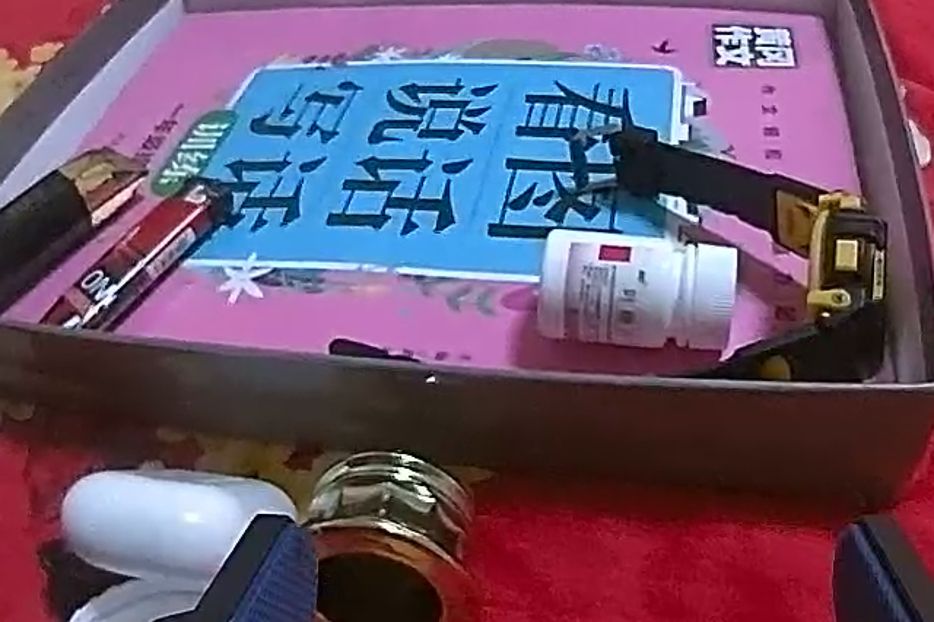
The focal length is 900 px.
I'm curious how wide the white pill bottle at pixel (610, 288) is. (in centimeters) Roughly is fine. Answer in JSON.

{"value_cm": 3}

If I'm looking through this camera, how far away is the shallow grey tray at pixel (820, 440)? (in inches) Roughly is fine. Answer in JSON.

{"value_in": 7}

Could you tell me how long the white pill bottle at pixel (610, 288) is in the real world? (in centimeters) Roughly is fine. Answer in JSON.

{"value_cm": 5}

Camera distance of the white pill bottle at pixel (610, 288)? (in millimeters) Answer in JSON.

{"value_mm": 209}

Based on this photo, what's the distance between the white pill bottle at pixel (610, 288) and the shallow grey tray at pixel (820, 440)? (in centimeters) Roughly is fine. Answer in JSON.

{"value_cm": 6}

